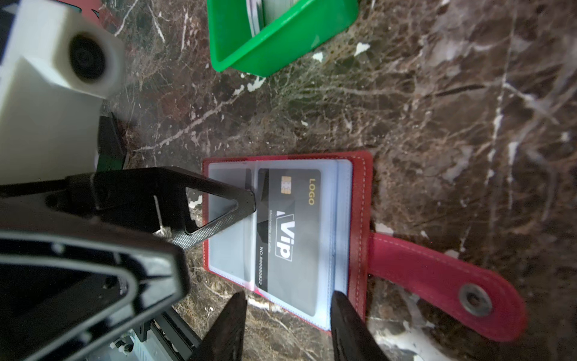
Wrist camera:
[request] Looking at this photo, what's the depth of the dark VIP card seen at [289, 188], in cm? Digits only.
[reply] 13.4
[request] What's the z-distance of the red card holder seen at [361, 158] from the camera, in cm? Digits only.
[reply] 11.0
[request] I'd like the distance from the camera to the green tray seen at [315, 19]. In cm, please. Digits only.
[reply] 10.6
